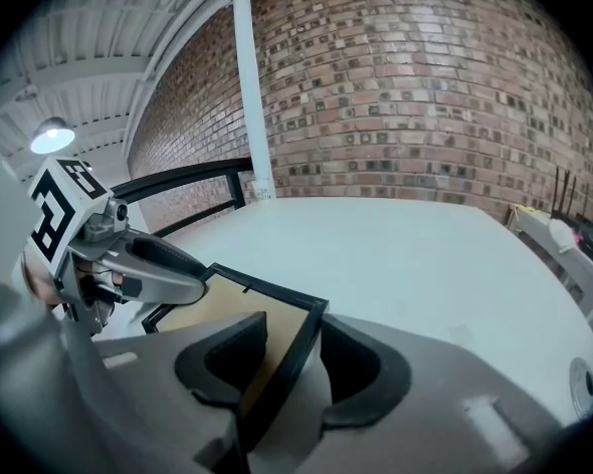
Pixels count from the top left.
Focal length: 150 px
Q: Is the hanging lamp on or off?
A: Switched on
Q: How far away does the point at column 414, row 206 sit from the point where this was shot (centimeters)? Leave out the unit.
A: 35.5
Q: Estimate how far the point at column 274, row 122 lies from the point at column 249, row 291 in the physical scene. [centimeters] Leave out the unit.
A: 88.5
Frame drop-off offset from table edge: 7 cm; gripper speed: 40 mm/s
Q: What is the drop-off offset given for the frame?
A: 7 cm
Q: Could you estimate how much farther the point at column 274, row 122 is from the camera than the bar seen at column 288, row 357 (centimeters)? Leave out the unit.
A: 61.3
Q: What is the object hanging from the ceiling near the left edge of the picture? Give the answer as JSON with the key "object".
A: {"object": "lamp"}
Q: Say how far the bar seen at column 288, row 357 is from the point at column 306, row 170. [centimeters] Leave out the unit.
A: 80.2
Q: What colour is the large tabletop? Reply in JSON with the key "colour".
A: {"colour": "white"}
